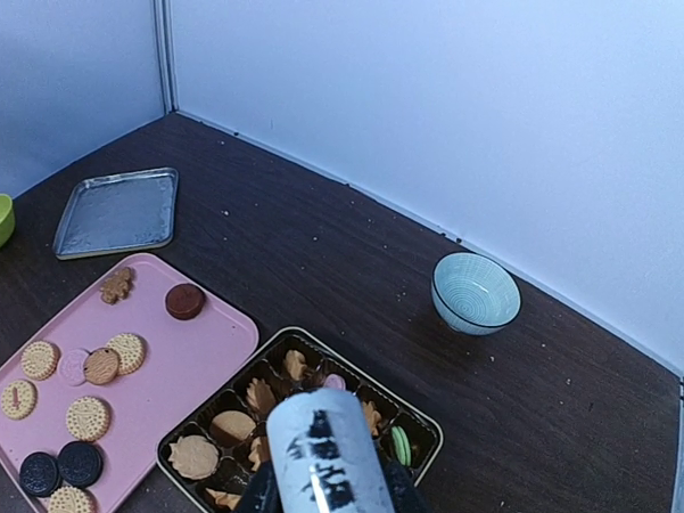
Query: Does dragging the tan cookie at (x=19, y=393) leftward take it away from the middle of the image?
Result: Yes.
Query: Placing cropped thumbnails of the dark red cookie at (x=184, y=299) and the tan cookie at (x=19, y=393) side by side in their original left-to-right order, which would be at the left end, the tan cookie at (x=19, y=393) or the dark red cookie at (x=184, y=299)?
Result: The tan cookie.
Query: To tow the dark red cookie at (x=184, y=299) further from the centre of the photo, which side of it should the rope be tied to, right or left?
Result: Left.
